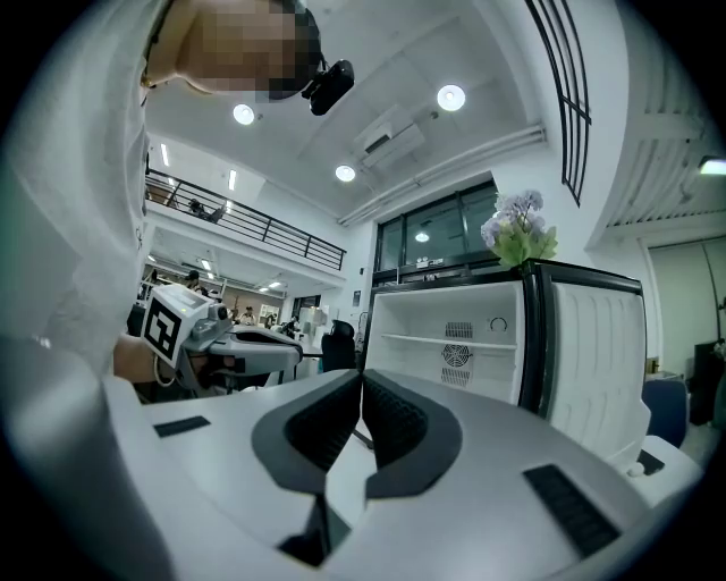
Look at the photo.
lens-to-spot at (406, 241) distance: 4.38 m
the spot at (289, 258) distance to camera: 4.30 m
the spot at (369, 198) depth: 4.84 m
